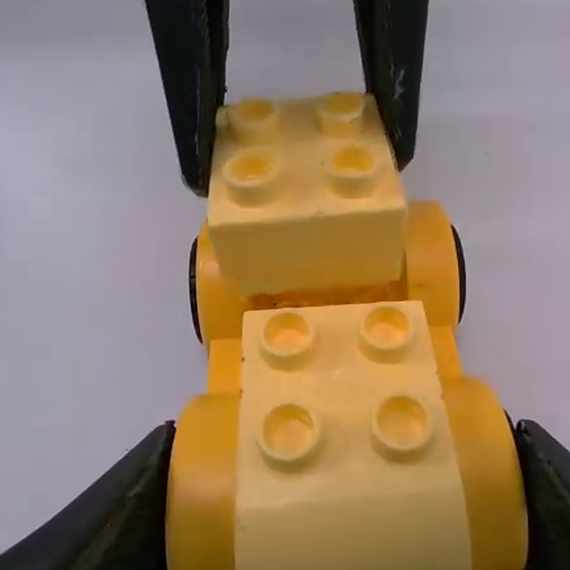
end effector tip to the pale yellow studded block at (342, 404) distance (mm): 22
